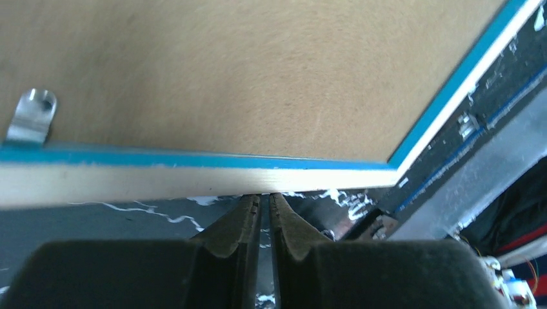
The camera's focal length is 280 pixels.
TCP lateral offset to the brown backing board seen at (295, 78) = Right by 1.4 cm
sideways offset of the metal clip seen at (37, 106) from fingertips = Left by 6.4 cm
